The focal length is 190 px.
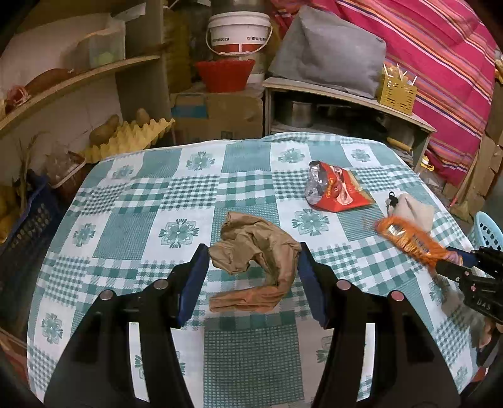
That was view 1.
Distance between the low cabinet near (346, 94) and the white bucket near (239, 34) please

In the real scene, the low cabinet near (346, 94) and the white bucket near (239, 34) are separated by 51.4 cm, point to point.

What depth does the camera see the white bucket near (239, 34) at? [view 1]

Seen from the camera, the white bucket near (239, 34) lies at a depth of 60.7 cm.

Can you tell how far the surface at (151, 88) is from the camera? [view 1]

From the lens, the surface at (151, 88) is about 55.9 cm away.

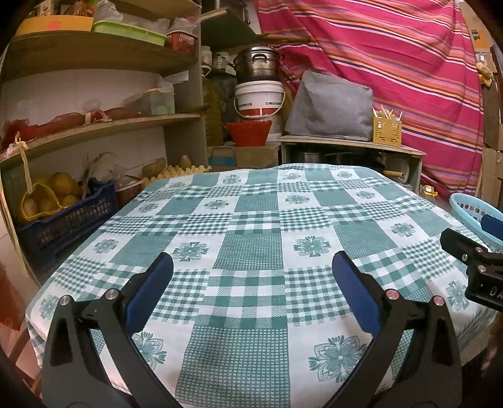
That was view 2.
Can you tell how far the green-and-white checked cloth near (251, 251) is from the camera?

Measured from the camera, the green-and-white checked cloth near (251, 251) is 23.6 cm away.

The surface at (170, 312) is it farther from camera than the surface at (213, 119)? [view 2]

no

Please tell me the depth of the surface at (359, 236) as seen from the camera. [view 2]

The range from the camera to the surface at (359, 236) is 23.8 cm.

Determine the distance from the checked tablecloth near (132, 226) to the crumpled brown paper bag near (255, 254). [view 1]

The straight-line distance between the checked tablecloth near (132, 226) and the crumpled brown paper bag near (255, 254) is 19.7 cm.

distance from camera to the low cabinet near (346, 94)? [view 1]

The camera sees the low cabinet near (346, 94) at a depth of 59.6 cm.

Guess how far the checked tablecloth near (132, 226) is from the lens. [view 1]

The checked tablecloth near (132, 226) appears at a camera distance of 21.6 cm.

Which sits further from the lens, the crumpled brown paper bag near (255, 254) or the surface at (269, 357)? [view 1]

Of the surface at (269, 357) and the crumpled brown paper bag near (255, 254), the more remote from the camera is the surface at (269, 357).

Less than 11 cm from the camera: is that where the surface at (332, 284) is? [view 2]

no

